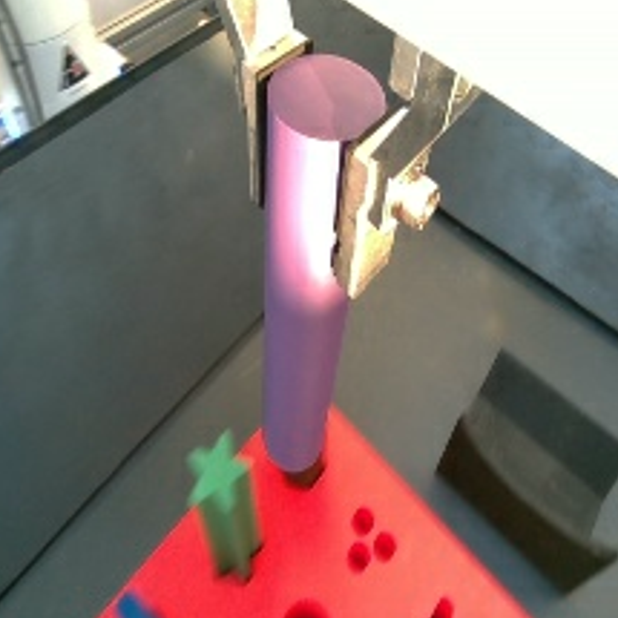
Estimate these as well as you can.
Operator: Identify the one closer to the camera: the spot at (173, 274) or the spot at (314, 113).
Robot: the spot at (314, 113)
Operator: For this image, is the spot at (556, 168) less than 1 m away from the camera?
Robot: yes
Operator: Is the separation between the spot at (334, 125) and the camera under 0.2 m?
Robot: yes
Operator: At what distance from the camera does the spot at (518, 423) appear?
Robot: about 0.424 m
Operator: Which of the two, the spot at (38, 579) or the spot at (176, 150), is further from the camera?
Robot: the spot at (176, 150)
